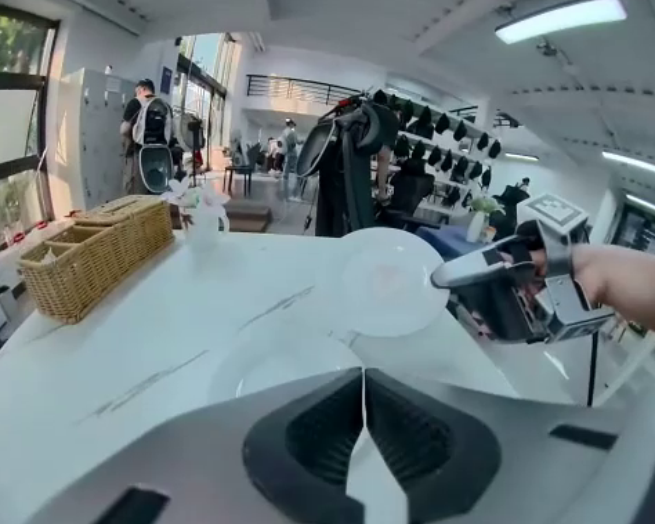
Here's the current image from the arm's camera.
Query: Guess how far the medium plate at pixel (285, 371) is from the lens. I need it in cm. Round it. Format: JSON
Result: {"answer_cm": 20}
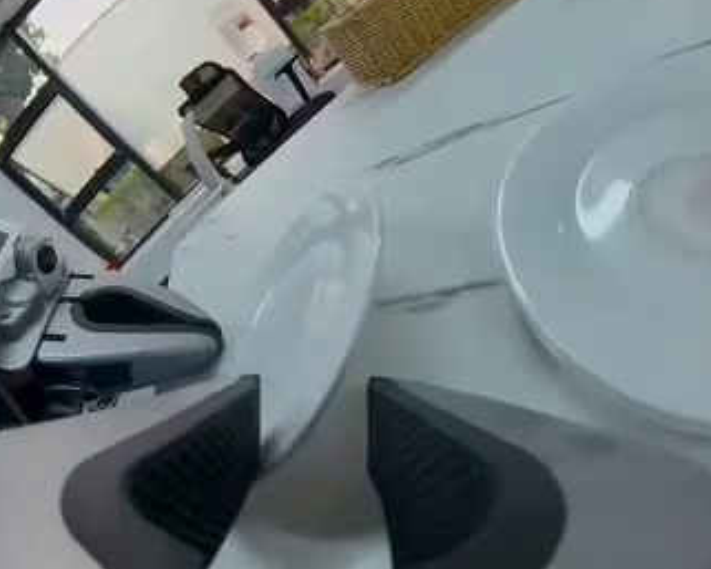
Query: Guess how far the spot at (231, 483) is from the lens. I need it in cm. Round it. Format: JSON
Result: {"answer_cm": 9}
